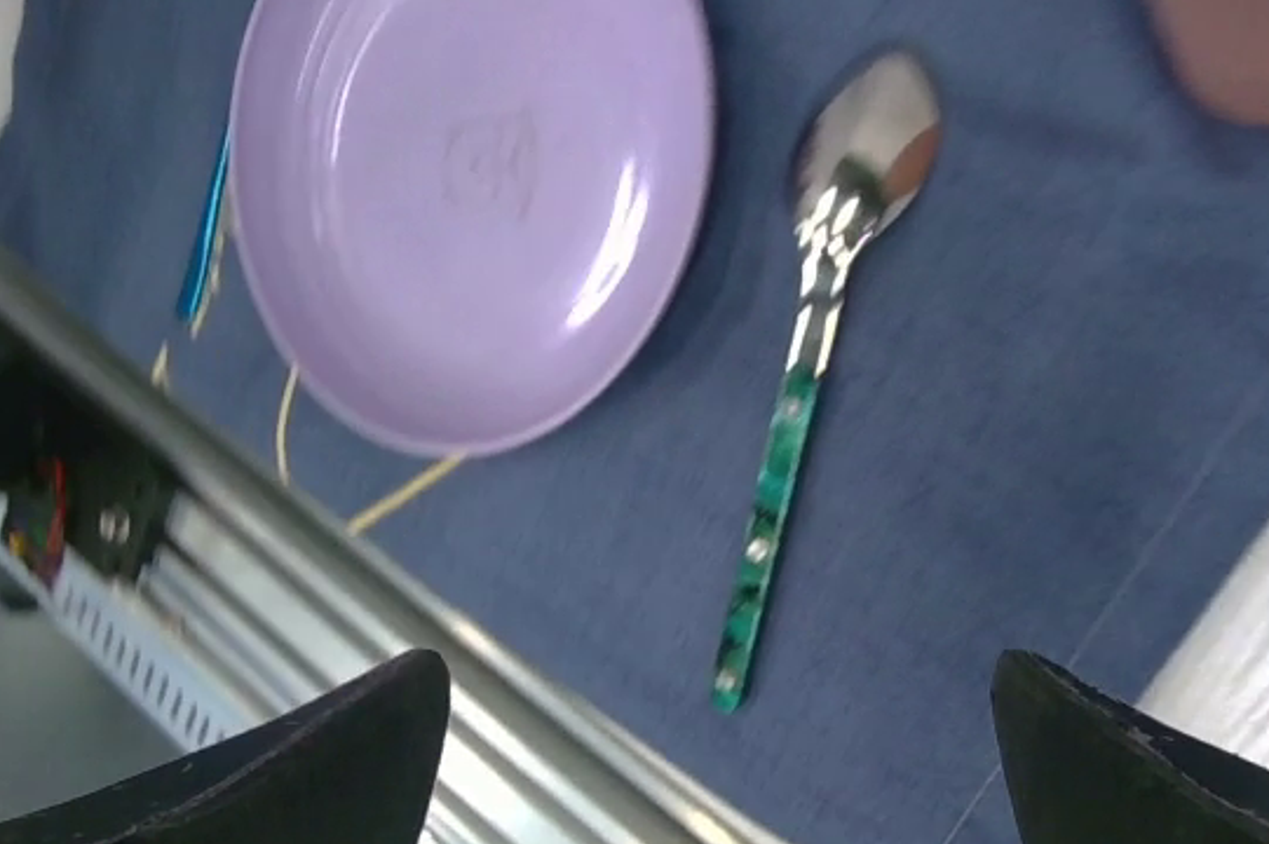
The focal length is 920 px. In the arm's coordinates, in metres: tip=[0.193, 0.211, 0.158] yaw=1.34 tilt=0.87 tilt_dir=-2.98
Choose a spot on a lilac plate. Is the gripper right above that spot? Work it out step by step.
Lilac plate: at (472, 151)
Where the gripper would land: (913, 574)
Error right in the image ~ -0.160 m
Error up in the image ~ 0.142 m
Image right, in the arm's axes = (cos(yaw), sin(yaw)) = (cos(1.34), sin(1.34)) = (0.229, 0.973)
Image up, in the arm's axes = (-sin(yaw), cos(yaw)) = (-0.973, 0.229)
Move = error right * image right + error up * image up = -0.160 * (0.229, 0.973) + 0.142 * (-0.973, 0.229) = (-0.175, -0.123) m
New position = tip + move = (0.193, 0.211) + (-0.175, -0.123) = (0.018, 0.088) m
Distance to move = sqrt((-0.175)**2 + (-0.123)**2) = 0.214 m
Lined up (within 0.02 m)? 0.214 >= 0.02, so no
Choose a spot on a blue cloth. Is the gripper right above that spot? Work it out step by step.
Blue cloth: at (1134, 301)
Where the gripper would land: (913, 574)
Error right in the image ~ 0.059 m
Error up in the image ~ 0.078 m
Image right, in the arm's axes = (cos(yaw), sin(yaw)) = (cos(1.34), sin(1.34)) = (0.229, 0.973)
Image up, in the arm's axes = (-sin(yaw), cos(yaw)) = (-0.973, 0.229)
Move = error right * image right + error up * image up = 0.059 * (0.229, 0.973) + 0.078 * (-0.973, 0.229) = (-0.062, 0.075) m
New position = tip + move = (0.193, 0.211) + (-0.062, 0.075) = (0.131, 0.286) m
Distance to move = sqrt((-0.062)**2 + 0.075**2) = 0.097 m
Lined up (within 0.02 m)? 0.097 >= 0.02, so no
